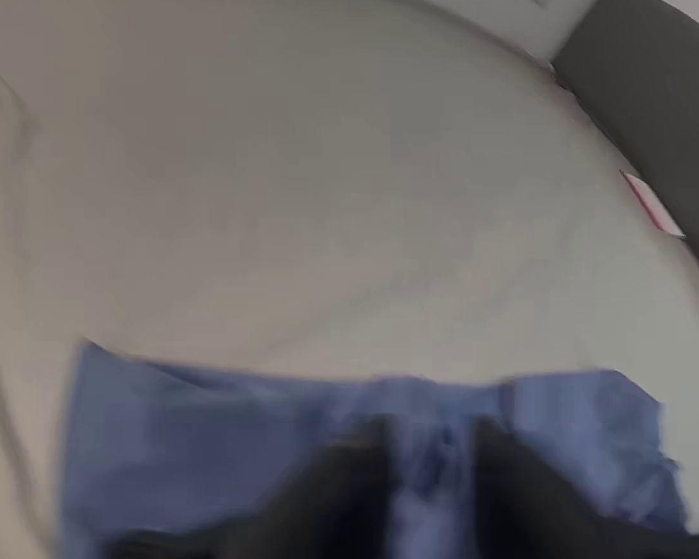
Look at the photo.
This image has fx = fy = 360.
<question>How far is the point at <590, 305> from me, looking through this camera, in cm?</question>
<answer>36.4</answer>
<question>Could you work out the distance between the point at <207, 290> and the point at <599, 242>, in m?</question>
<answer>0.526</answer>
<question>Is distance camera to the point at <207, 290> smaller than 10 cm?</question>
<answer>no</answer>
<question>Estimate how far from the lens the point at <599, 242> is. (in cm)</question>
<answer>45.9</answer>
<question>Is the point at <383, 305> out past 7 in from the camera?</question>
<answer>yes</answer>
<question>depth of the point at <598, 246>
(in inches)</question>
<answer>17.6</answer>
